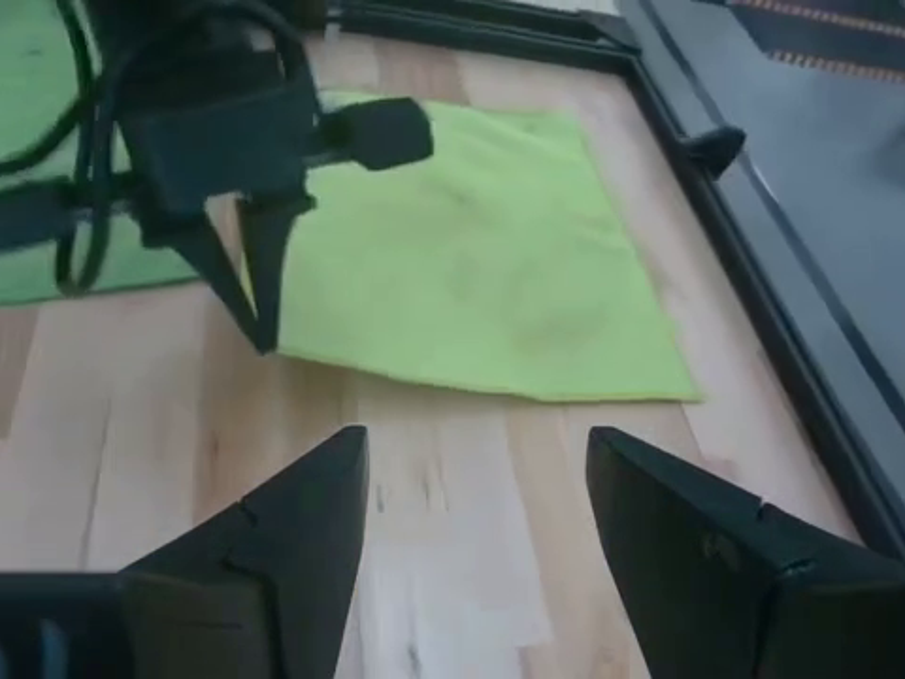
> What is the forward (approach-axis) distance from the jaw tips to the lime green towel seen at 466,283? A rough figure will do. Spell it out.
twelve inches
